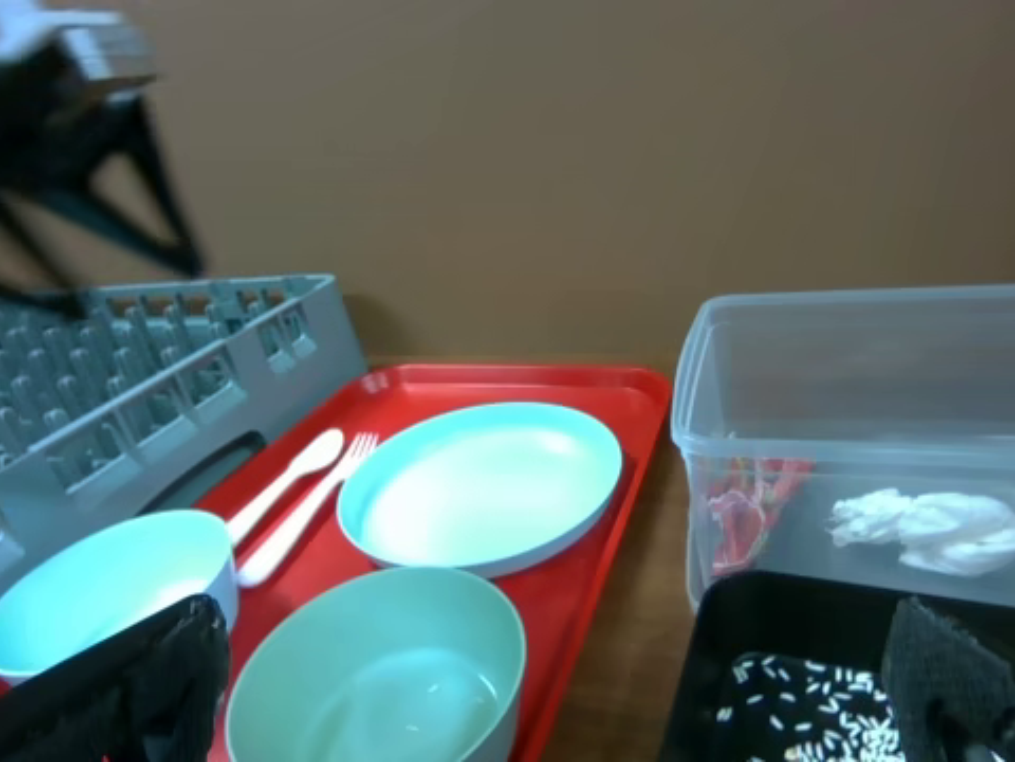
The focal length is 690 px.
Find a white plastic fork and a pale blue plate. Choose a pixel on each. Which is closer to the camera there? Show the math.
White plastic fork: at (259, 568), depth ≈ 41.0 cm
Pale blue plate: at (481, 490), depth ≈ 45.8 cm
Comparison: 41.0 < 45.8
Answer: white plastic fork
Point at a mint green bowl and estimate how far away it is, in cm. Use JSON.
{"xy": [381, 676], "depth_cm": 32.5}
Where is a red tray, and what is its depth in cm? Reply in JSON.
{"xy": [396, 394], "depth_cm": 61.7}
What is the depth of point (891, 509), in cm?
34.4
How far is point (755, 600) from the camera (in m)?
0.302
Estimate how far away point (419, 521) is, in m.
0.434
